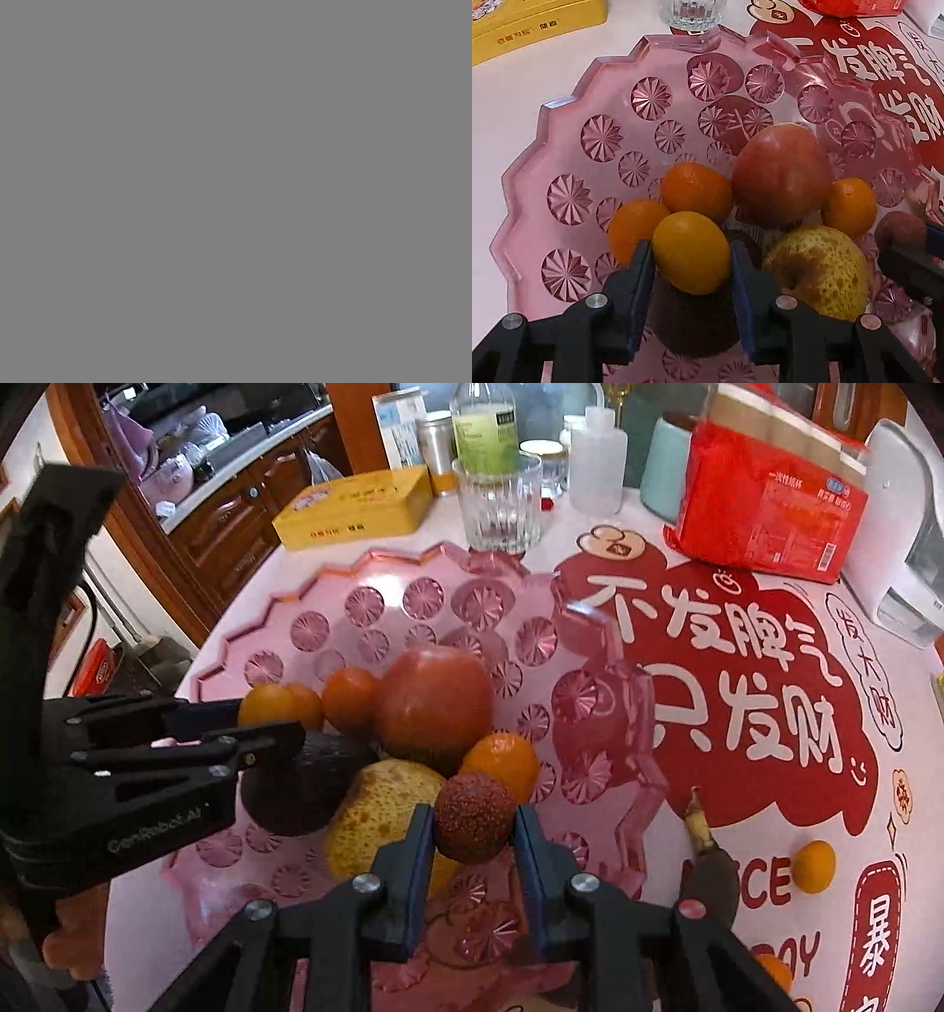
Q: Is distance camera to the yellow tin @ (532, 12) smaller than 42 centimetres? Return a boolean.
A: True
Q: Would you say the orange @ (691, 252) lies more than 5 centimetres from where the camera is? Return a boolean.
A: True
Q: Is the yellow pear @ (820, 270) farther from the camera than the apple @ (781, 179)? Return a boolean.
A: False
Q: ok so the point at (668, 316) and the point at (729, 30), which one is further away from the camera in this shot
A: The point at (729, 30).
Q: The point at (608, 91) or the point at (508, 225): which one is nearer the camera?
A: The point at (508, 225).
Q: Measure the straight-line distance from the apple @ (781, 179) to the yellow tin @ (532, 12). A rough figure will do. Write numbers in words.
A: Twenty-nine centimetres.
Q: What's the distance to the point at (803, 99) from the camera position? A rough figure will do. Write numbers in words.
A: Twenty centimetres.
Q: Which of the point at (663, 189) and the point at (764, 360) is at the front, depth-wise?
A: The point at (764, 360).
